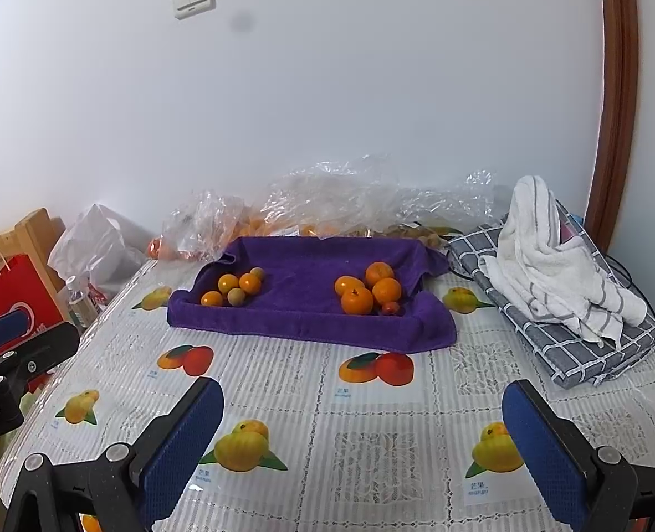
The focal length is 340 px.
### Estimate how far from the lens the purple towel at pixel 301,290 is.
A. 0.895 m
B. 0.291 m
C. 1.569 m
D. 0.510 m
D

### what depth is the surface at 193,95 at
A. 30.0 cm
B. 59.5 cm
B

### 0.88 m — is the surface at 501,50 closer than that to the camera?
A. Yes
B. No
A

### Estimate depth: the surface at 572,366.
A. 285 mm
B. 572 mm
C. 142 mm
A

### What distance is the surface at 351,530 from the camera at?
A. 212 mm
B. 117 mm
A

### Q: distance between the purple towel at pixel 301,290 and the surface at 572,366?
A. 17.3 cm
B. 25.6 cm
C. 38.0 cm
C

